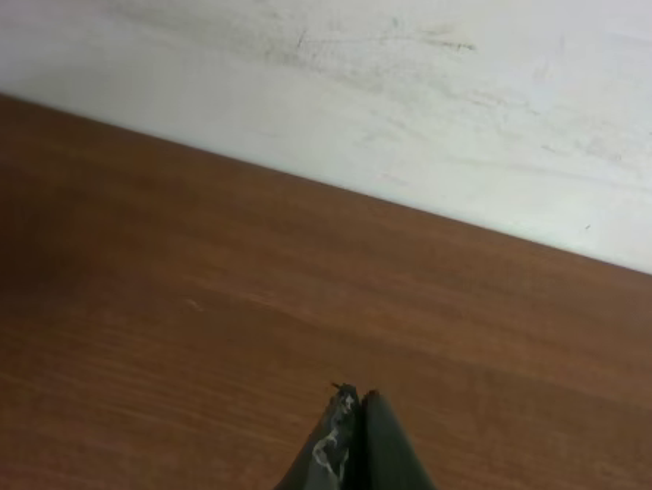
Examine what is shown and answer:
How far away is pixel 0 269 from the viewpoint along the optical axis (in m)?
0.386

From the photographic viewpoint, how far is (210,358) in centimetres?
35.9

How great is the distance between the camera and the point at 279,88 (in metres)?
0.416

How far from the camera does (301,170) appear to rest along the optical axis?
1.584ft

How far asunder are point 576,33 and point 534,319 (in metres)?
0.233

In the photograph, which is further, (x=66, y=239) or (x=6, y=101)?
(x=6, y=101)

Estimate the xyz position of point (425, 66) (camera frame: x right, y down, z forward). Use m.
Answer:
(0.078, -0.138, 0.363)

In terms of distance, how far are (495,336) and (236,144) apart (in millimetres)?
304

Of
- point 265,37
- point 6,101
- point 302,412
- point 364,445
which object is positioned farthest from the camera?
point 6,101

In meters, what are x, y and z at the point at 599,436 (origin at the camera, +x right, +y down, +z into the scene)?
(0.214, 0.149, 0.349)

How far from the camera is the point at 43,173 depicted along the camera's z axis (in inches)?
17.66

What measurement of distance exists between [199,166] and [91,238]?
11.9cm

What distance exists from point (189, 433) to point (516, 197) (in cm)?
33.7

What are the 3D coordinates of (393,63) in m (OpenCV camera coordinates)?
(0.053, -0.142, 0.370)

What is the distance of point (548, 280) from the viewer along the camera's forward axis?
0.436 meters

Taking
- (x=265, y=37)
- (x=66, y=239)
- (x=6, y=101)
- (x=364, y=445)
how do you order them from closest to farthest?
(x=364, y=445) < (x=265, y=37) < (x=66, y=239) < (x=6, y=101)

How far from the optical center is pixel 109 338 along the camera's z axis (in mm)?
362

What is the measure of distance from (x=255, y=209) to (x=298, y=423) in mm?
200

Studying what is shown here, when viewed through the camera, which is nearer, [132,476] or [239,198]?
[132,476]

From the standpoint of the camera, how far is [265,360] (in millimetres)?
363

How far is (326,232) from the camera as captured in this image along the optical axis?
1.448ft

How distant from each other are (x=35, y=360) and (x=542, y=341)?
1.283 ft
